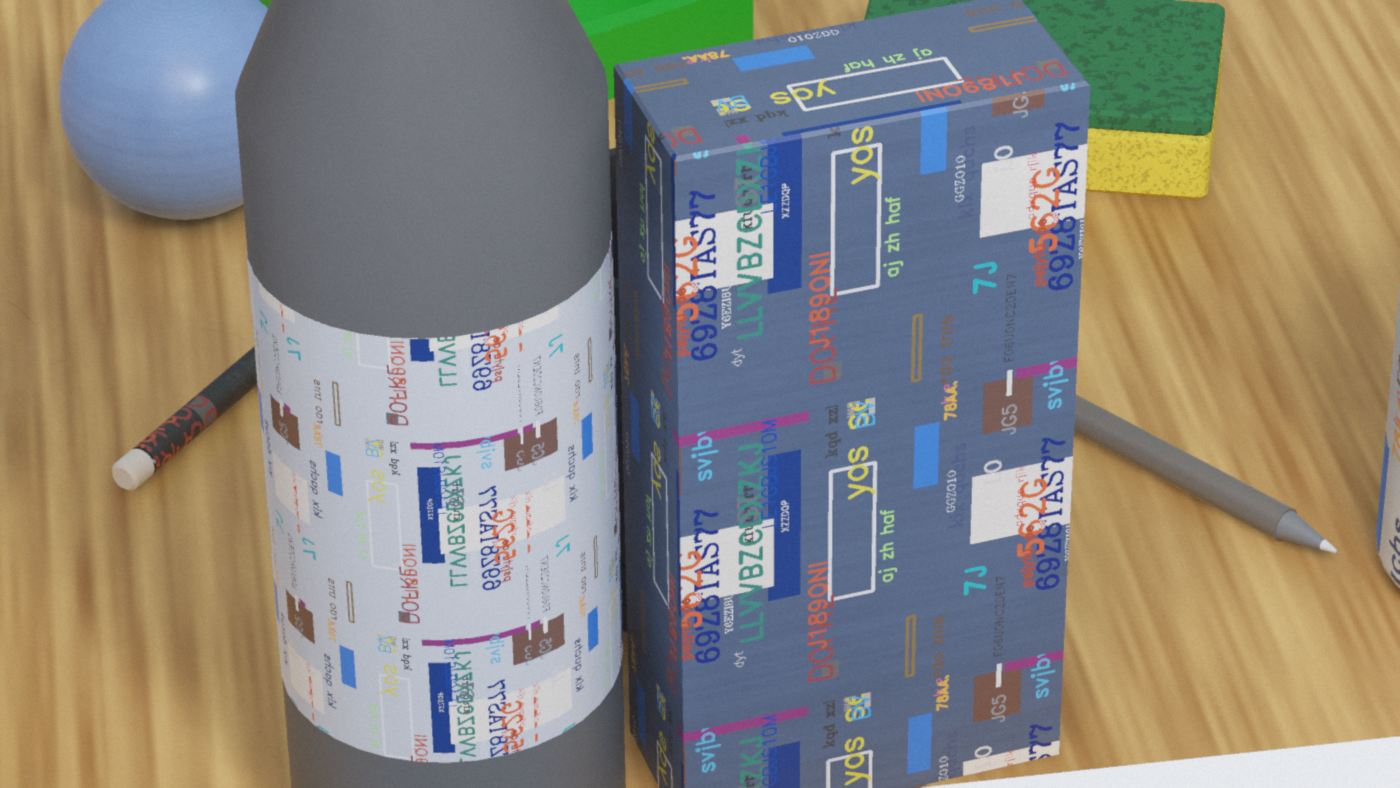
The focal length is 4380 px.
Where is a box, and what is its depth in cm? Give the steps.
Position in the image: (850, 398)
Endpoints: (622, 401), (1075, 390)
Size in the image = √((1075 - 622)² + (401 - 390)²) = 453 px
True size ≈ 9.8 cm
Depth = focal length · true size / size in the image = 4380 · 9.8 / 453 = 94.8 cm
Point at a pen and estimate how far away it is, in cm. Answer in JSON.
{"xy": [186, 423], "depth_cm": 110.8}
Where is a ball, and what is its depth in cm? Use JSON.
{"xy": [160, 102], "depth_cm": 115.7}
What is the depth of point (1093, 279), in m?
1.17
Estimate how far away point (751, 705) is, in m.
0.97
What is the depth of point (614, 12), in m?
1.29
